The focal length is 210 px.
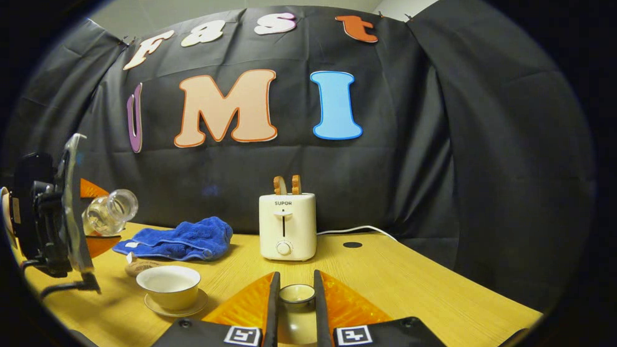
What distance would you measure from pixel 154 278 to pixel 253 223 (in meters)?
0.516

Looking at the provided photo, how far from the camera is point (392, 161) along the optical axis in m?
0.670

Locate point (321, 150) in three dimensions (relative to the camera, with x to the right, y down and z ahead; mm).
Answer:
(44, -89, 686)

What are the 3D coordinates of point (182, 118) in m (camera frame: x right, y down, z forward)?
(-0.490, -0.256, 0.651)

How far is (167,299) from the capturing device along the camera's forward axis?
143mm

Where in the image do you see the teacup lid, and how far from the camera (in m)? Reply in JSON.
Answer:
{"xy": [296, 296], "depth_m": 0.111}

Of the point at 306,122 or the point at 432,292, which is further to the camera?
the point at 306,122

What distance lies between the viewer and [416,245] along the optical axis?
2.091 feet

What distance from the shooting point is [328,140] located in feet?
2.254

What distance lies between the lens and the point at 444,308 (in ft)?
0.532

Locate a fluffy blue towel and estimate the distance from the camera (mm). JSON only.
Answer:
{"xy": [177, 241], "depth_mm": 376}

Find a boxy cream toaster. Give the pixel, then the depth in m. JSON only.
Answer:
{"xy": [286, 225], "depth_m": 0.428}

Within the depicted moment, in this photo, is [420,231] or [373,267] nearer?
[373,267]

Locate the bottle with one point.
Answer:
[108,212]

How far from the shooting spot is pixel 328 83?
700 millimetres

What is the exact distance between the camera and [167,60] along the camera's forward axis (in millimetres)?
637

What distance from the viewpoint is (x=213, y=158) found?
2.199 ft

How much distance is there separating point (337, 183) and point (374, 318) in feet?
2.016

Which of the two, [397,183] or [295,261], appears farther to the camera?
[397,183]

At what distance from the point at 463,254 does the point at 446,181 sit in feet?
1.041

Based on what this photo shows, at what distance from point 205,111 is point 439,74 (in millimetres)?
1009

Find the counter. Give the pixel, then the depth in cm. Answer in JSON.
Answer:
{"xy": [399, 282], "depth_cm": 27.7}
